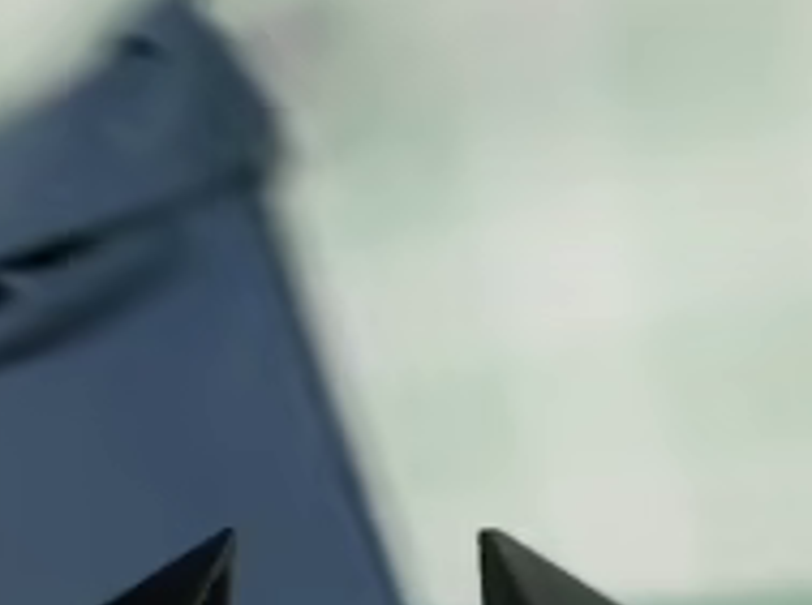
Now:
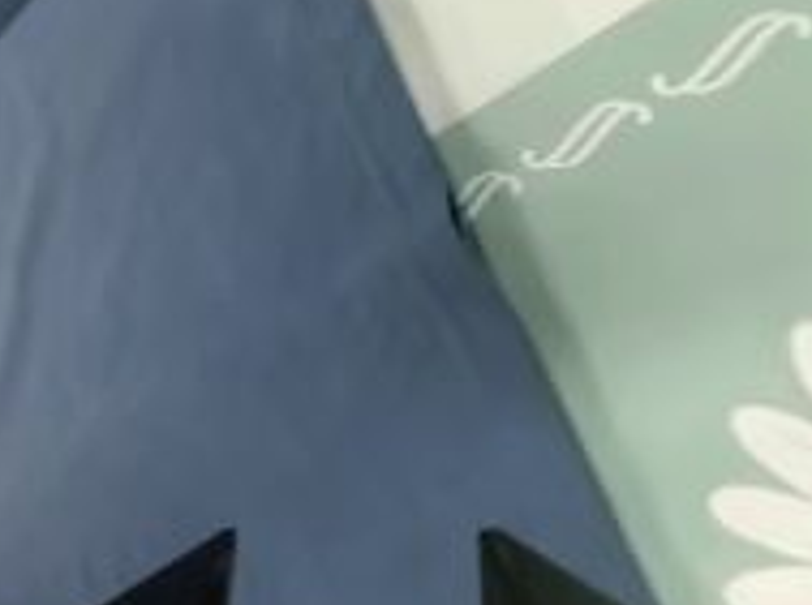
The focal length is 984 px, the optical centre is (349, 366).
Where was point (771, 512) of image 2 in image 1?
out of view
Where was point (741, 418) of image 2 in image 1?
out of view
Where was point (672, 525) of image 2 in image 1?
out of view
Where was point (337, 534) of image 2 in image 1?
out of view
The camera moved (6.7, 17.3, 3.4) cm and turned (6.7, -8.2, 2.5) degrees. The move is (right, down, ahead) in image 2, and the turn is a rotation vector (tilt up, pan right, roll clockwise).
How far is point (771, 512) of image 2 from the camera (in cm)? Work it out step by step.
Same point in image 1: out of view, so can't triangulate
Estimated depth: about 22.3 cm
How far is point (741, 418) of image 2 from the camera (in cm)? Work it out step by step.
Same point in image 1: out of view, so can't triangulate
Estimated depth: about 22.3 cm
